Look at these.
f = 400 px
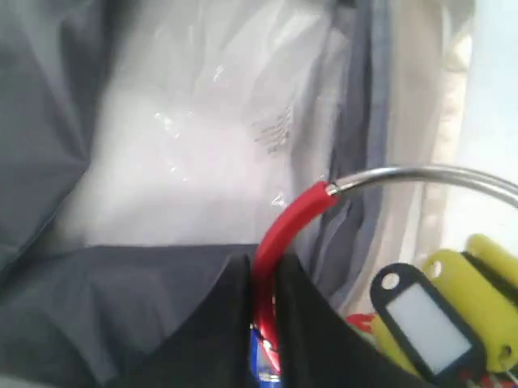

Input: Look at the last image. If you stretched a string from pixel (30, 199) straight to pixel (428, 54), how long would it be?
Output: 31.7 centimeters
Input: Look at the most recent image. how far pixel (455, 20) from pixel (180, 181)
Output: 26.0 centimeters
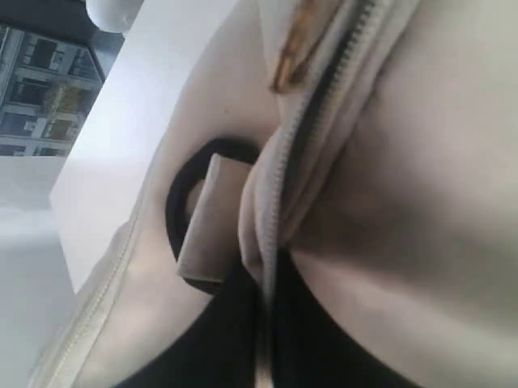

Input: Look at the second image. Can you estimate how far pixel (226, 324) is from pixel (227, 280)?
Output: 1.8 centimeters
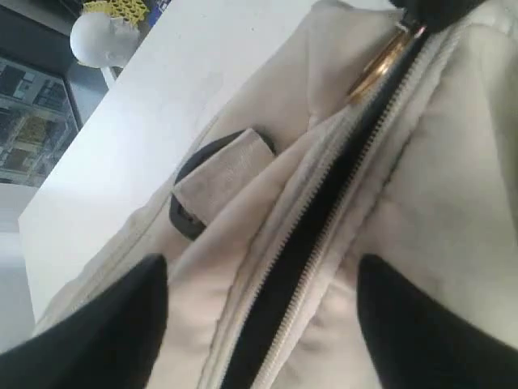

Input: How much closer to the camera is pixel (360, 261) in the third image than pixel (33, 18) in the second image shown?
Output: 184.3 centimeters
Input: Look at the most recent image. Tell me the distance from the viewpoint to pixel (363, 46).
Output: 12.8 centimeters
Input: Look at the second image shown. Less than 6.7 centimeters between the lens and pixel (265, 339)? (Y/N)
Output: N
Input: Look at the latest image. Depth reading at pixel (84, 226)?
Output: 52.9 centimeters
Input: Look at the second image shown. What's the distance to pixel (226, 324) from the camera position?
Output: 7.8 centimeters
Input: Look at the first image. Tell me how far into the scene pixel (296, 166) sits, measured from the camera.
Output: 30.3 centimeters
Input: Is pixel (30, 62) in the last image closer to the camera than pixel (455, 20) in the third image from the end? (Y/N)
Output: N
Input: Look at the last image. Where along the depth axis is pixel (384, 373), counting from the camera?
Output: 9.7 centimeters
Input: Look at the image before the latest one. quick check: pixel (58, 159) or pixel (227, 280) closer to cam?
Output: Pixel (227, 280)
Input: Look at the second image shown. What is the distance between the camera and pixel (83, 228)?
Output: 56.8 centimeters
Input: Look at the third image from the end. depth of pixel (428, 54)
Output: 32.3 centimeters
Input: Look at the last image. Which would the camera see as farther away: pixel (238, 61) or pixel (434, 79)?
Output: Pixel (238, 61)
